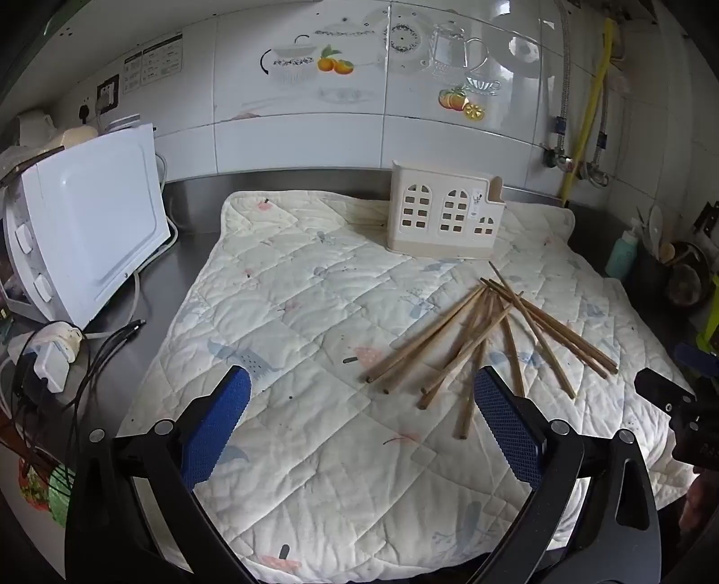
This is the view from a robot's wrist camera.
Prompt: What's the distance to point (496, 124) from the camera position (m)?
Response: 0.438 m

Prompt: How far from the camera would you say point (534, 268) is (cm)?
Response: 44.1 cm

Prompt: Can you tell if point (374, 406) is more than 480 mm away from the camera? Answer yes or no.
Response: no

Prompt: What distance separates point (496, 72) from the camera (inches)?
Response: 14.6 in

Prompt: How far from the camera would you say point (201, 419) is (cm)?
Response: 6.7 cm

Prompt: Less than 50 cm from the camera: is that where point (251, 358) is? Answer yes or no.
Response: yes

